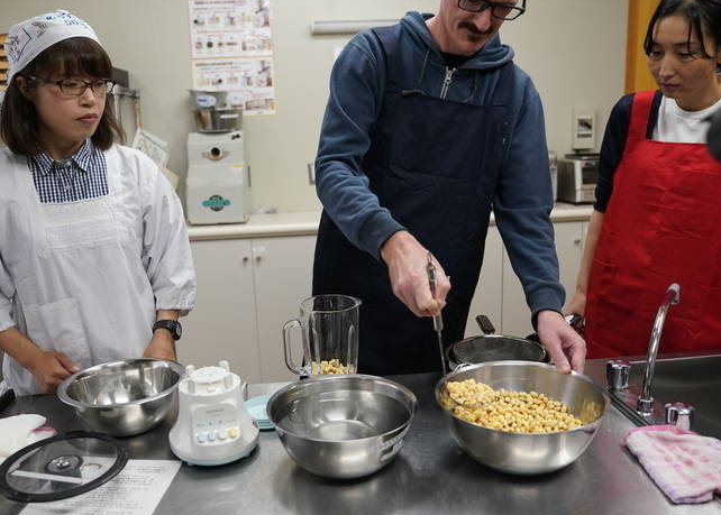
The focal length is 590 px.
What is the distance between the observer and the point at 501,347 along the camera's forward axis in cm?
131

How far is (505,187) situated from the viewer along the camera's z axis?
1.51 m

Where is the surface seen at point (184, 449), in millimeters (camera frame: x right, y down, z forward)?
(-297, 325, 998)

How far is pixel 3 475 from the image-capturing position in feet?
2.92

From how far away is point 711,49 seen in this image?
1466 mm

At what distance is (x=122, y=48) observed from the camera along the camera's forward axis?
3.21 metres

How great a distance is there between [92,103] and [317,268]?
2.24 ft

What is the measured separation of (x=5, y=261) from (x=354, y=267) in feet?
2.79

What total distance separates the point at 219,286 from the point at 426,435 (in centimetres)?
207

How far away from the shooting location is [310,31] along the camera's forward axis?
326cm

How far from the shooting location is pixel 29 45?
135 centimetres

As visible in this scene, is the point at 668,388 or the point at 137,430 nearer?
the point at 137,430

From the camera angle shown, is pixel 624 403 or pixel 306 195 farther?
pixel 306 195

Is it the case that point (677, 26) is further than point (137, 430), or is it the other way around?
point (677, 26)

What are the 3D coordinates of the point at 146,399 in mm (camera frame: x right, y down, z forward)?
(-383, 256, 1058)

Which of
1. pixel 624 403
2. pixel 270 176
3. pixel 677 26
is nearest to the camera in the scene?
pixel 624 403

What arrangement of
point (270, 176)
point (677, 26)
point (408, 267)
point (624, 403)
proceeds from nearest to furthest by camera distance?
point (408, 267) < point (624, 403) < point (677, 26) < point (270, 176)

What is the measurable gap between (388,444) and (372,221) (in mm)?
422

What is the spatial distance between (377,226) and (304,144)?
7.81ft

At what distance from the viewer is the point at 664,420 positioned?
118 centimetres

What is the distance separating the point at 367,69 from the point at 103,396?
36.0 inches

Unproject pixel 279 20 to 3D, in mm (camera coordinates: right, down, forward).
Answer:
(-445, -1295, 3239)

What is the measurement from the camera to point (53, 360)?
1346mm
